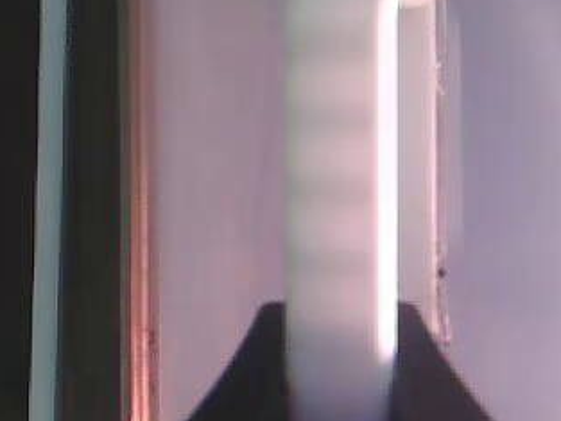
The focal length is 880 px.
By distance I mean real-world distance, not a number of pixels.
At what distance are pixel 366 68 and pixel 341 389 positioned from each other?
0.036m

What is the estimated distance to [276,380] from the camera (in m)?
0.096

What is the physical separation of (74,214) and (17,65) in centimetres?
5.3

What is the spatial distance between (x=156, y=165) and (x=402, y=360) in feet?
0.617

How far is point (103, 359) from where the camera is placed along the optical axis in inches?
11.26

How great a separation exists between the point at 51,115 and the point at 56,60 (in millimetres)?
18

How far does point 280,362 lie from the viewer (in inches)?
3.94

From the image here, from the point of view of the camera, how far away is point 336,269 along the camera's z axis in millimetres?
99

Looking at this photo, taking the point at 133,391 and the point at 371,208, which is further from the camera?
the point at 133,391

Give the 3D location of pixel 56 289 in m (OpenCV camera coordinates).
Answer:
(-0.069, 0.024, 0.286)

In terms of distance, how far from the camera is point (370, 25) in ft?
0.328

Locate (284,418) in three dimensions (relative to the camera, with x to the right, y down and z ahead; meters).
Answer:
(0.000, 0.021, 0.094)

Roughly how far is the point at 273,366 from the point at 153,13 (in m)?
0.200

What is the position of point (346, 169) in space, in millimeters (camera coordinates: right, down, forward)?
(8, -5, 100)

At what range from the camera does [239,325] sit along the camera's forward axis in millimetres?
273

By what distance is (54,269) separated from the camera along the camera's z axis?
286 mm

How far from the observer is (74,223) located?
28.5 cm

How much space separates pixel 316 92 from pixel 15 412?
0.748 feet

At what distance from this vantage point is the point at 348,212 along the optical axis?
3.90 inches
